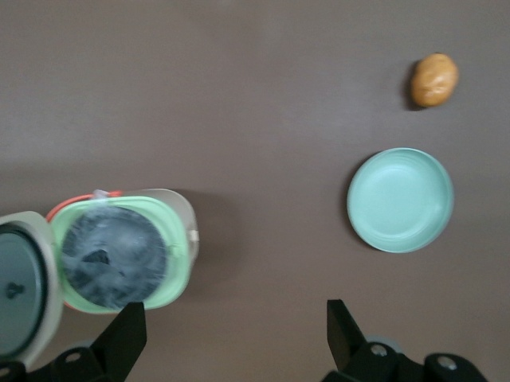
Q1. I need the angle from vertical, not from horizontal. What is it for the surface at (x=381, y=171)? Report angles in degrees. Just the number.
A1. 83

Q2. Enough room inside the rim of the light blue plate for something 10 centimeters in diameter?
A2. yes

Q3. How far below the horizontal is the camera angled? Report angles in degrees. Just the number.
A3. 83

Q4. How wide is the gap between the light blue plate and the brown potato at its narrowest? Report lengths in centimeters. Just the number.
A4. 8

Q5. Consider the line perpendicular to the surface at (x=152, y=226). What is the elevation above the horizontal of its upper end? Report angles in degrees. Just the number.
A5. 61

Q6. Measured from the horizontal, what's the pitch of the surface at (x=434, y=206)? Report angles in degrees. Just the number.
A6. 17

